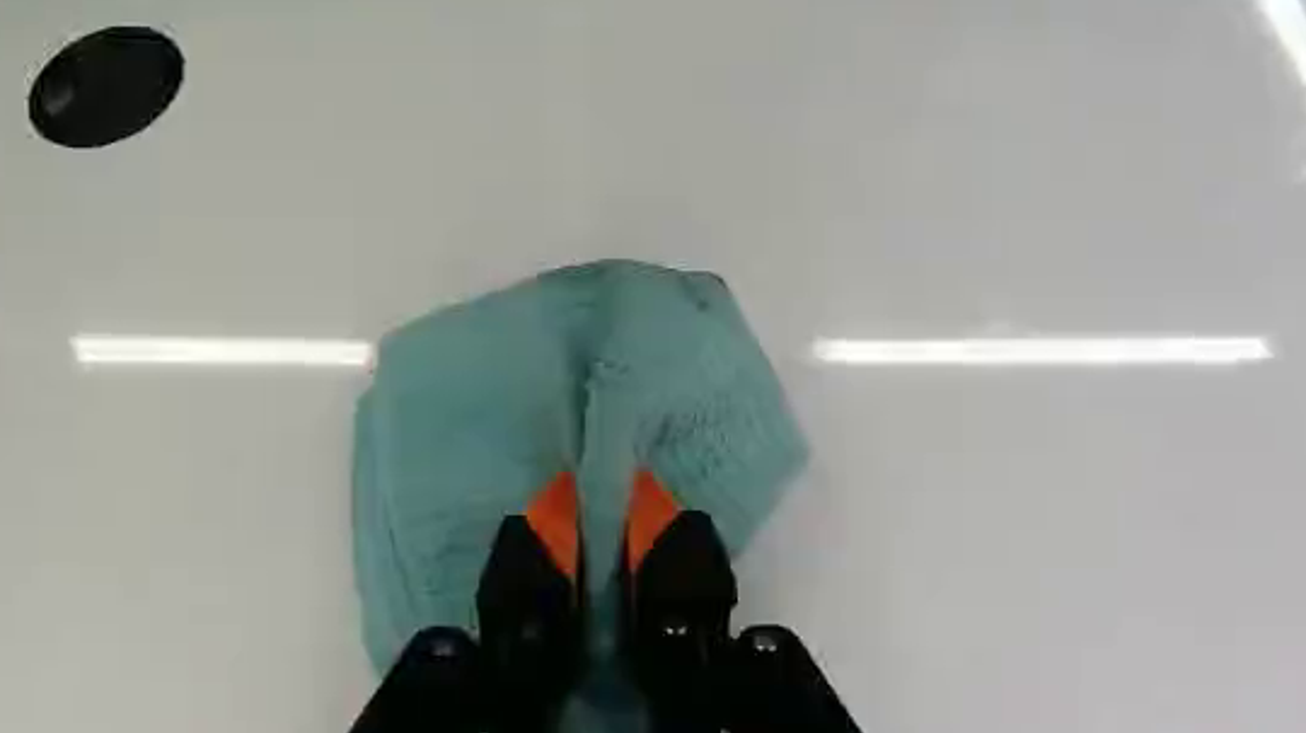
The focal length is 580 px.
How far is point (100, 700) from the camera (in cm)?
21.7
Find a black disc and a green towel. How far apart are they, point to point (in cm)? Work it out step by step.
Black disc: pixel (110, 83), depth: about 32.3 cm
Green towel: pixel (605, 368), depth: about 16.9 cm
Gap across the image: about 32.6 cm
Depth gap = 32.3 - 16.9 = 15.4 cm
Total distance = sqrt(gap across the image^2 + depth gap^2) = sqrt(32.6^2 + 15.4^2) = 36.1 cm
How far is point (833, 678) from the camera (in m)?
0.22
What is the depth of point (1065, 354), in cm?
26.8
